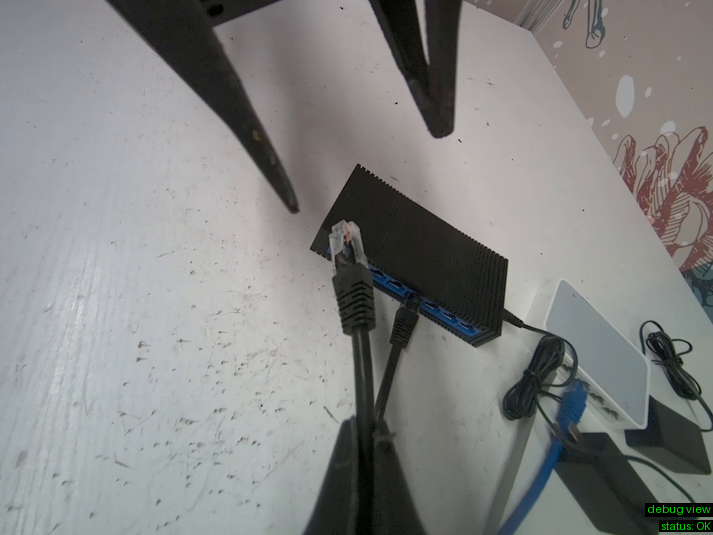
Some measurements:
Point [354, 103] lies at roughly 29.8 centimeters from the camera.
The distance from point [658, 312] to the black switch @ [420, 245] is 32.8 centimeters.
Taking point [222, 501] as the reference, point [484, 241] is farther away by 13.9 centimeters.
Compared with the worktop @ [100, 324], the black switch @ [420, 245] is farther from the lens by 6.0 centimeters.
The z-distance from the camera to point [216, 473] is 14.3 centimeters.
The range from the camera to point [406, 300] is 20.2 centimeters.
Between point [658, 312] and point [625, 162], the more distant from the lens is point [625, 162].
